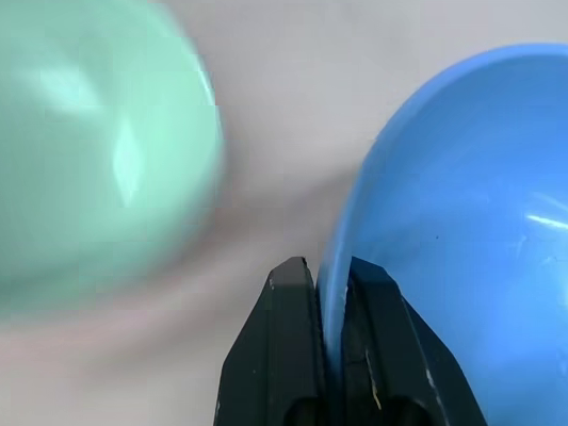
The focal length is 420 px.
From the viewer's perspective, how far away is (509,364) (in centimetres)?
13.6

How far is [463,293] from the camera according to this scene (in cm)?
13.5

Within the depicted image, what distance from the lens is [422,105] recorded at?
0.084 metres

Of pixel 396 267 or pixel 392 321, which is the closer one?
pixel 392 321

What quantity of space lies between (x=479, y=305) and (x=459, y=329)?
0.037 ft

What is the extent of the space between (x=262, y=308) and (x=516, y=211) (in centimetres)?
10.8

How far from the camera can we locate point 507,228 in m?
0.141

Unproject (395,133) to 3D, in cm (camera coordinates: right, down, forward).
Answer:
(2.2, -1.5, 8.2)

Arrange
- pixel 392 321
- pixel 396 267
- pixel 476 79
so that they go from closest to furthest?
pixel 392 321
pixel 476 79
pixel 396 267

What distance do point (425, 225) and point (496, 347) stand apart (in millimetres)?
48

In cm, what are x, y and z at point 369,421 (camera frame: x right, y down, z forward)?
(1.3, 3.1, 6.2)

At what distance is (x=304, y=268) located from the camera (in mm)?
80

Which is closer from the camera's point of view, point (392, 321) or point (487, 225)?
point (392, 321)

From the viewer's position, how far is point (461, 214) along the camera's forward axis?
13.5 cm

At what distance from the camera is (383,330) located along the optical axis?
0.065m

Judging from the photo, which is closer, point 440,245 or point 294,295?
point 294,295

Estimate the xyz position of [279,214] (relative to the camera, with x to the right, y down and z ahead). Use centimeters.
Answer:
(-0.2, 0.1, 21.1)

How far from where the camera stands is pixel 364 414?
0.063 metres

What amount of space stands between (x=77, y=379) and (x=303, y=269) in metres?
0.122

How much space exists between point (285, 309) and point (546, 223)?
0.381 feet

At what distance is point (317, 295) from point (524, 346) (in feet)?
0.328

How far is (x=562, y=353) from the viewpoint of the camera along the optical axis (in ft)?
0.462

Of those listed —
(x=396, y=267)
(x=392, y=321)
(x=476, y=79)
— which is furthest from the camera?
(x=396, y=267)
